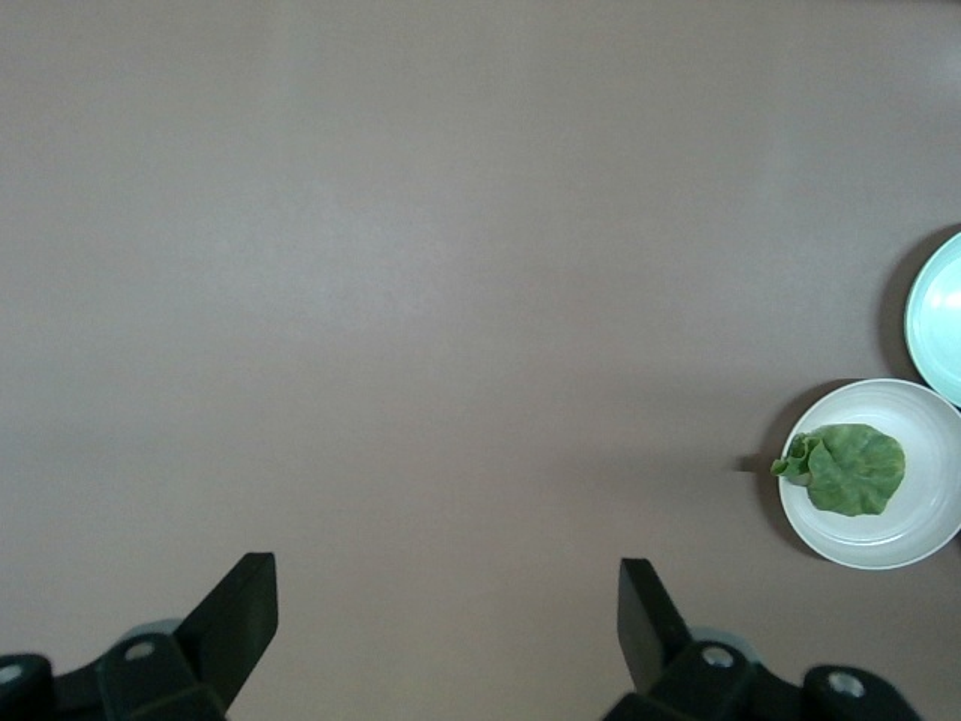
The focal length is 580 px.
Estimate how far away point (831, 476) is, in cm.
59.3
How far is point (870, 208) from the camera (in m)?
0.587
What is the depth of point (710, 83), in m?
0.586
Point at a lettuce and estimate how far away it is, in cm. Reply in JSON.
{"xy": [844, 469], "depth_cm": 59.2}
